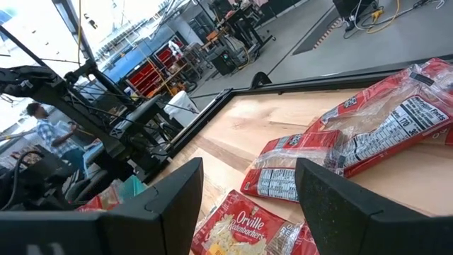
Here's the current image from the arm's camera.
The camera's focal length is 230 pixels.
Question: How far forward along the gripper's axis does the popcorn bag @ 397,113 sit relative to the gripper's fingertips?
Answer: 8.0 cm more.

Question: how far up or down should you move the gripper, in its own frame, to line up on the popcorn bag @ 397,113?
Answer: Move 0.4 cm up.

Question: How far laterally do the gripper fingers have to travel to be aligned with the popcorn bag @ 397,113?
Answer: My estimate is 12.3 cm right.

